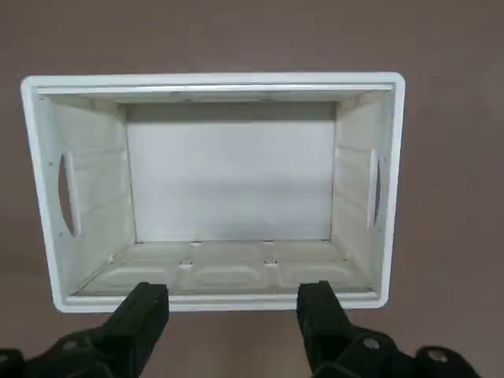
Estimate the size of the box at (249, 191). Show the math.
Physical span ≈ 40.8 cm
Edges: (38, 194), (396, 189)
Apparent span = √((396 − 38)² + (194 − 189)²) = 358 px
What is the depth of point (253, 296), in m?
0.373
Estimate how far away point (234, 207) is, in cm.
54.9
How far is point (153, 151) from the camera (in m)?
0.529
